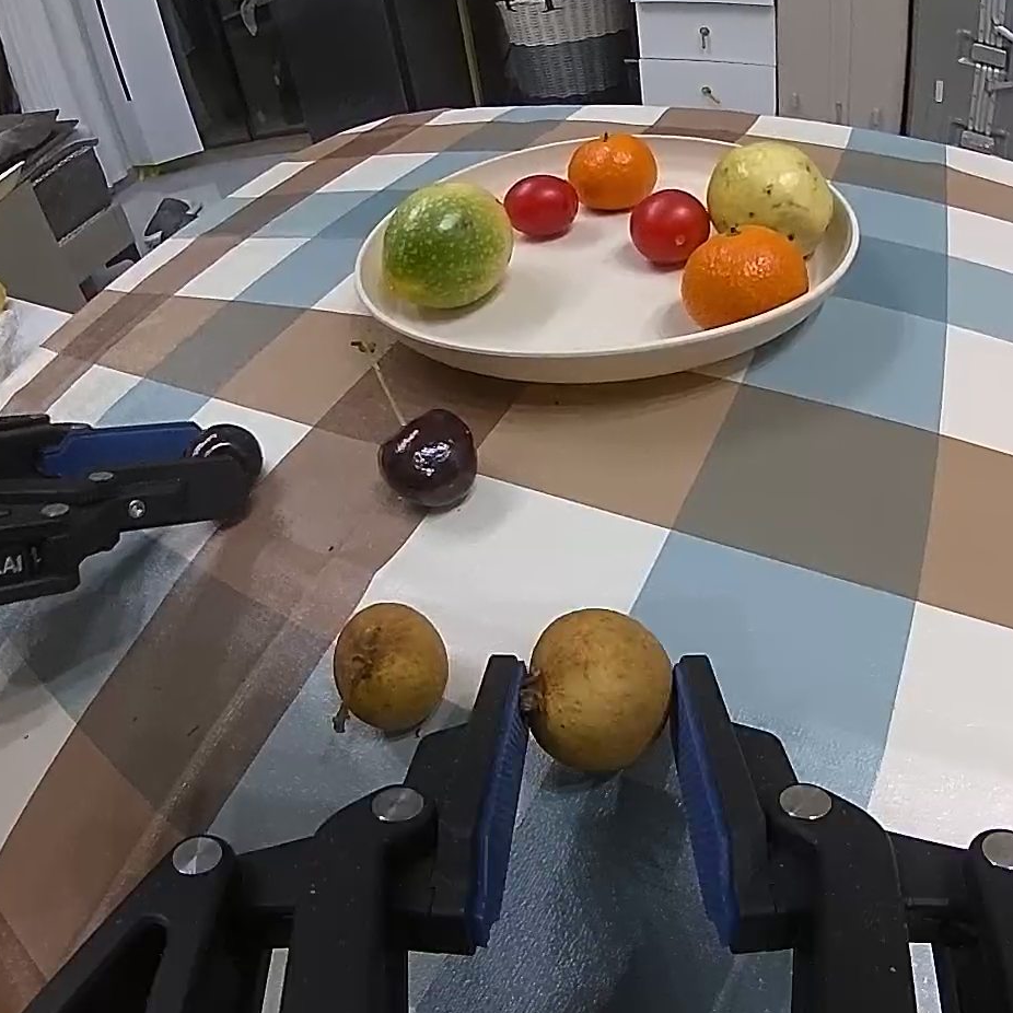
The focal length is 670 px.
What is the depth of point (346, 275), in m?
0.31
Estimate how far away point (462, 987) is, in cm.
11.2
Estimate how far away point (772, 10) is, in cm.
133.4
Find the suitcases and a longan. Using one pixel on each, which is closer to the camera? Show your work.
Suitcases: at (987, 21), depth ≈ 106.8 cm
Longan: at (601, 688), depth ≈ 11.4 cm
Compare the depths: 11.4 < 106.8
Closer to the camera: longan
